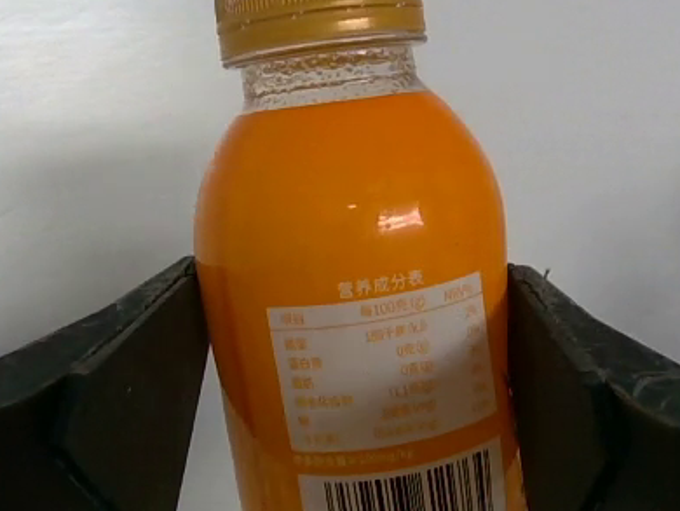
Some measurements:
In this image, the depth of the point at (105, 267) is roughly 261 mm.
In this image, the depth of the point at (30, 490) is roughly 79 mm.
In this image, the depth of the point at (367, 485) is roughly 118 mm.
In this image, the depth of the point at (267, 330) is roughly 118 mm.
